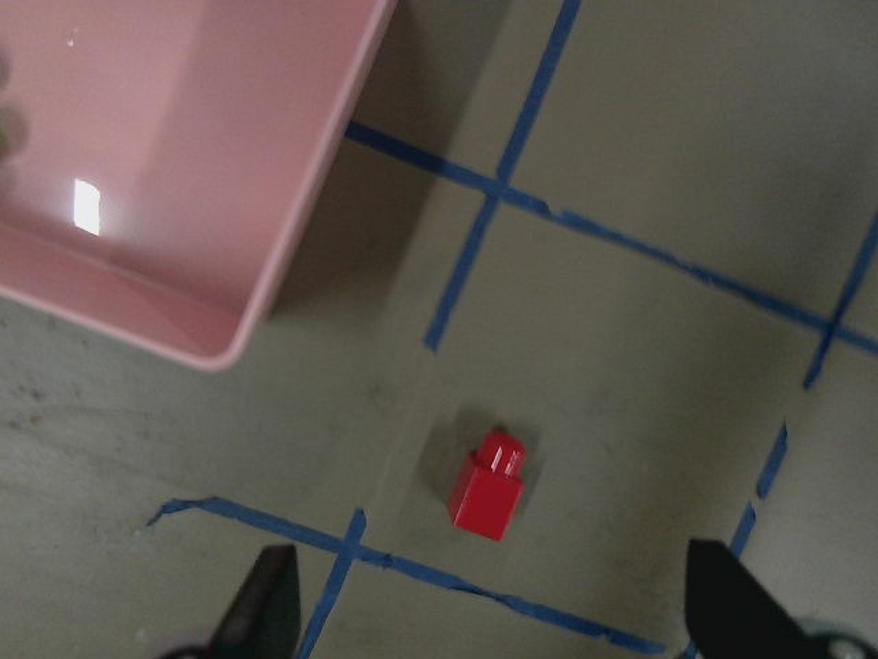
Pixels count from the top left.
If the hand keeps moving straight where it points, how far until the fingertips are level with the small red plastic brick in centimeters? 20 centimetres
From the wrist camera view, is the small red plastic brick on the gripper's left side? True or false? false
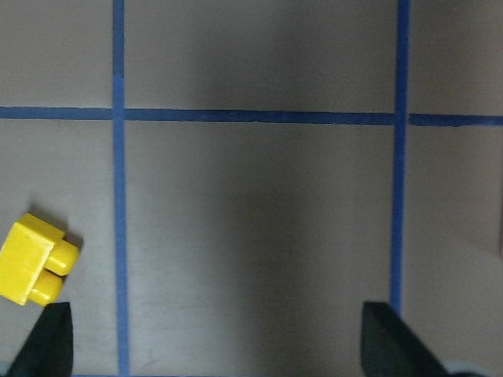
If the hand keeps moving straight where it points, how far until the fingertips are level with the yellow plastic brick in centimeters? 22 centimetres
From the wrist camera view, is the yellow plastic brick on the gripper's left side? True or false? true
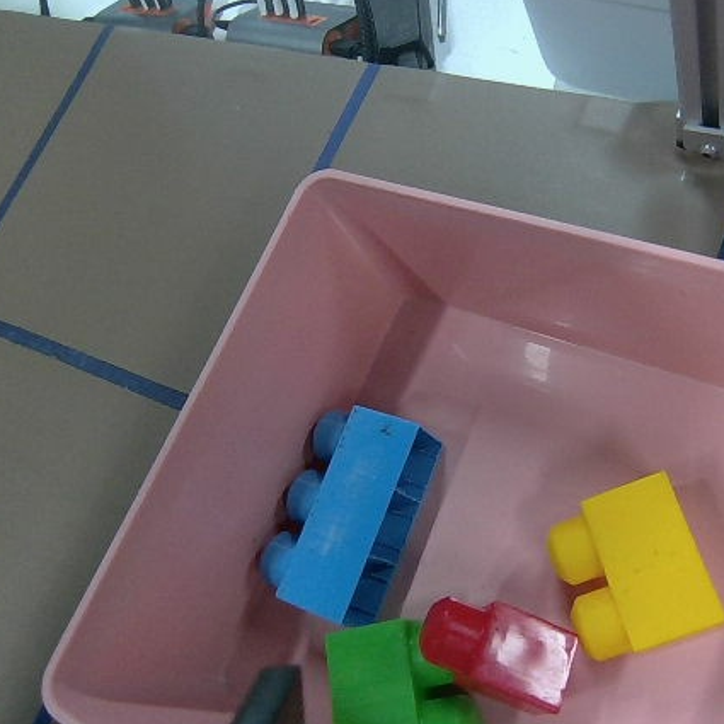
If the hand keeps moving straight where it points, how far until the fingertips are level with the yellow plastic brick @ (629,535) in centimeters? 16 centimetres
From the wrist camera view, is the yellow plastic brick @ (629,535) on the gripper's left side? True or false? false
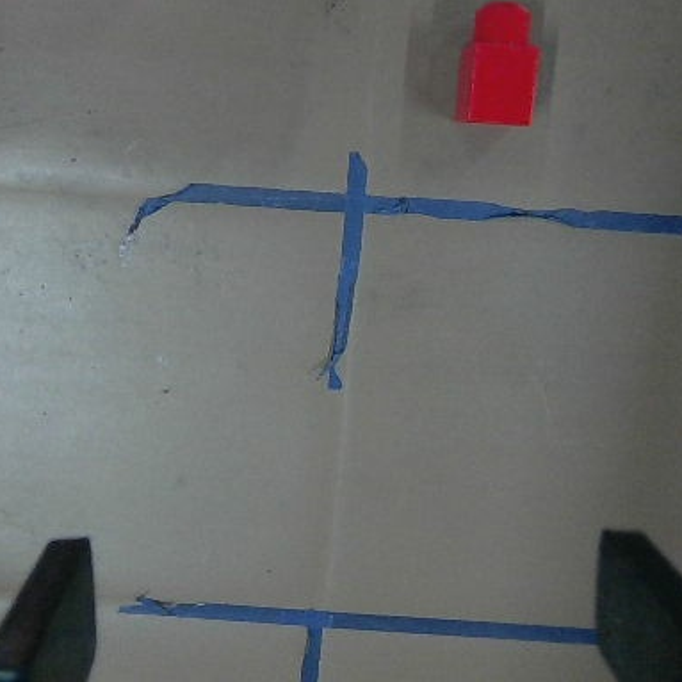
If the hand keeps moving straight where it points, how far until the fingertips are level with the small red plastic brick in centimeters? 24 centimetres
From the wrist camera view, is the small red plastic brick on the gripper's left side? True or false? false
